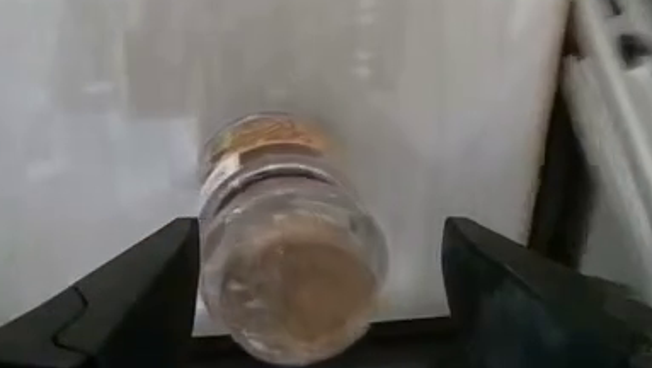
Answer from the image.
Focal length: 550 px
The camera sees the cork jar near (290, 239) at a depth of 0.11 meters.
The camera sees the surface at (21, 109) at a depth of 0.14 meters.
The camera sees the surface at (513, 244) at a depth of 0.10 meters.
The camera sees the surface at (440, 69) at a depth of 0.16 meters.
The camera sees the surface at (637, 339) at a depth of 0.07 meters.
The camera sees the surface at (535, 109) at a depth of 0.17 meters.
